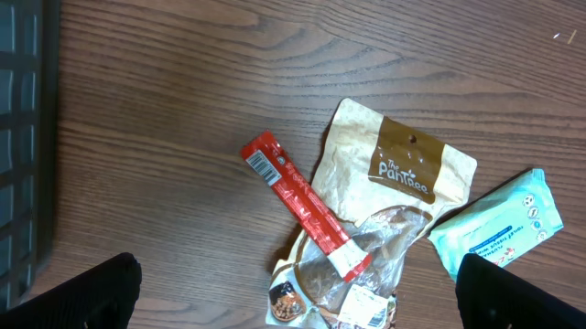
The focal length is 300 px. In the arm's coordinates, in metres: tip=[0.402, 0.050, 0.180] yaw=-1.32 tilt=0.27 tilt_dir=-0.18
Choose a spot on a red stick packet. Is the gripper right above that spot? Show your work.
Red stick packet: pixel (263, 153)
Where the gripper would land: (270, 162)
Offset right in the picture ~ -0.007 m
Offset up in the picture ~ 0.008 m
Picture right, in the arm's axes = (cos(yaw), sin(yaw)) = (cos(-1.32), sin(-1.32)) = (0.248, -0.969)
Picture up, in the arm's axes = (-sin(yaw), cos(yaw)) = (0.969, 0.248)
Move = offset right * picture right + offset up * picture up = -0.007 * (0.248, -0.969) + 0.008 * (0.969, 0.248) = (0.006, 0.009) m
New position = tip + move = (0.402, 0.050) + (0.006, 0.009) = (0.408, 0.059) m
Distance to move = sqrt(0.006**2 + 0.009**2) = 0.011 m
Lined up (within 0.02 m)? 0.011 < 0.02, so yes
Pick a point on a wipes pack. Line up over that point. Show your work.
Wipes pack: pixel (511, 219)
Where the gripper would land: (270, 162)
Offset right in the picture ~ 0.239 m
Offset up in the picture ~ -0.060 m
Picture right, in the arm's axes = (cos(yaw), sin(yaw)) = (cos(-1.32), sin(-1.32)) = (0.248, -0.969)
Picture up, in the arm's axes = (-sin(yaw), cos(yaw)) = (0.969, 0.248)
Move = offset right * picture right + offset up * picture up = 0.239 * (0.248, -0.969) + (-0.060) * (0.969, 0.248) = (0.001, -0.246) m
New position = tip + move = (0.402, 0.050) + (0.001, -0.246) = (0.403, -0.196) m
Distance to move = sqrt(0.001**2 + (-0.246)**2) = 0.246 m
Lined up before the move (within 0.02 m)? 0.246 >= 0.02, so no
